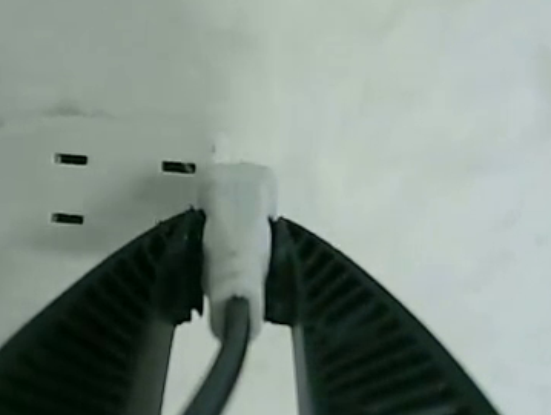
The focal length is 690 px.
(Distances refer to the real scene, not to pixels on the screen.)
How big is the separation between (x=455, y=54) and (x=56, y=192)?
0.096 m

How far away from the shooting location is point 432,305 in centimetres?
16.7

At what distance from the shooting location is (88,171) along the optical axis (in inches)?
5.93

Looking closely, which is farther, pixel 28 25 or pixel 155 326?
pixel 28 25

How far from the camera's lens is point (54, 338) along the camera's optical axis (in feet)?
0.322

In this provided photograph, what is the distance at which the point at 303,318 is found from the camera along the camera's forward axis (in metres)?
0.108

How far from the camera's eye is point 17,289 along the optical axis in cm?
15.9

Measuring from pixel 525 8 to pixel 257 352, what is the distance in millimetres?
103

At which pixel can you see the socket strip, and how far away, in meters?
(94, 189), 0.151 meters

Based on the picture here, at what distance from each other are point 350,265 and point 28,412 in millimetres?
55

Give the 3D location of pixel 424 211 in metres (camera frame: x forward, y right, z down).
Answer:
(0.165, 0.035, 0.001)

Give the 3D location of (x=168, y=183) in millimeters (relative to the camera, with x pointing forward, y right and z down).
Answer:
(151, -23, -5)

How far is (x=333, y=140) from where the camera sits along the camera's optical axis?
16.1 centimetres

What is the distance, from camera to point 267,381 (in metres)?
0.166

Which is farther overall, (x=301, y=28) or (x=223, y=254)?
(x=301, y=28)

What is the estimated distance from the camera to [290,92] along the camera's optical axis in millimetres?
159
